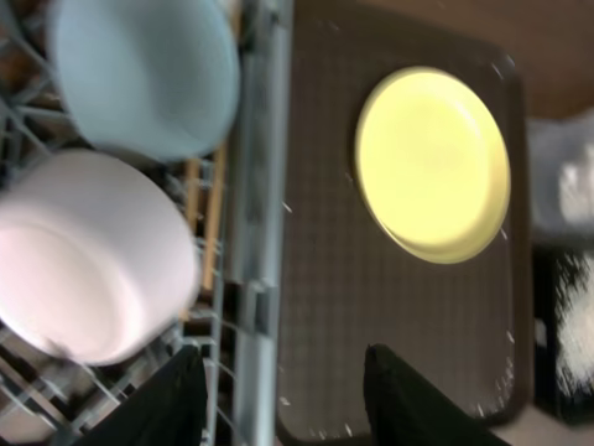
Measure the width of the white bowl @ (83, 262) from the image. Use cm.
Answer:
About 10.7 centimetres.
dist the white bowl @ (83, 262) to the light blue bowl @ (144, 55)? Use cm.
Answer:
They're about 10.2 centimetres apart.
